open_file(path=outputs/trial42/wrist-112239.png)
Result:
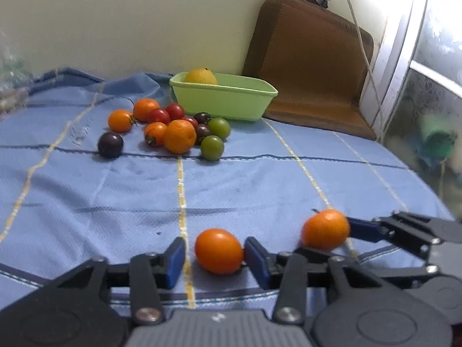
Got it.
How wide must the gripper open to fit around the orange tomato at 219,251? ~3.0 cm.
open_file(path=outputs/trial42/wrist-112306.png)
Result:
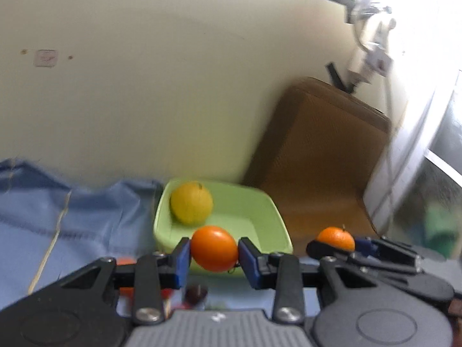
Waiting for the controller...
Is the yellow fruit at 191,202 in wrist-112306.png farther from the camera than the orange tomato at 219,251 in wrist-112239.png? Yes.
